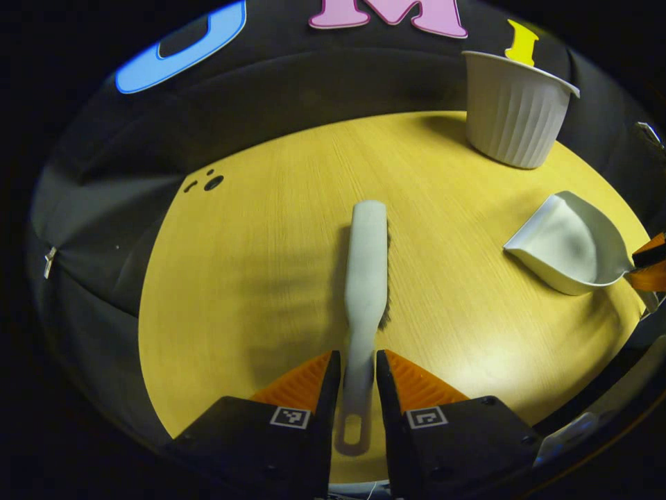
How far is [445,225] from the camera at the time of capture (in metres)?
0.226

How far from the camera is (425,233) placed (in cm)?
22.6

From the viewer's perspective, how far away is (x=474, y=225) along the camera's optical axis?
0.216 metres

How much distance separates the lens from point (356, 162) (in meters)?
0.326

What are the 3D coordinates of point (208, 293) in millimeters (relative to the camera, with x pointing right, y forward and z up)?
(-161, 248, -61)

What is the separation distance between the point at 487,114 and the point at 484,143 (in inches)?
2.47

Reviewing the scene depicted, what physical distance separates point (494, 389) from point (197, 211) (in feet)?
1.688

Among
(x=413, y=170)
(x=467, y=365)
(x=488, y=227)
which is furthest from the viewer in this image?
(x=413, y=170)

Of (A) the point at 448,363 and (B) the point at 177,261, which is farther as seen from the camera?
(B) the point at 177,261

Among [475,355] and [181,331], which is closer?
[475,355]

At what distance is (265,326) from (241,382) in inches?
3.06

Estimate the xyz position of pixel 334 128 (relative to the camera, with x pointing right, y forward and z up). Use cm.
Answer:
(-0.3, 42.1, 30.1)

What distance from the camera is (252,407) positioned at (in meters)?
0.063

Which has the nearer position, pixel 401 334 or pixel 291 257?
pixel 401 334

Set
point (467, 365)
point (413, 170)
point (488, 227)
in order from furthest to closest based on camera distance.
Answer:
point (413, 170) → point (488, 227) → point (467, 365)

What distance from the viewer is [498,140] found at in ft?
0.767

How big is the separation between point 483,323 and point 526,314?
54 mm

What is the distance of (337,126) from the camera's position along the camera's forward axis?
0.425m

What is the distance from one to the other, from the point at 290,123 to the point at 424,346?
516 mm

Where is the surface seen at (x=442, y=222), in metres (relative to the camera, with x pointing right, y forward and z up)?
(0.124, 0.229, 0.036)

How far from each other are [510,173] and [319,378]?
0.393m

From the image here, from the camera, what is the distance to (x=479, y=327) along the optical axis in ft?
0.512

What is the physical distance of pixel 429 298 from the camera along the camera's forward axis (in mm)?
186
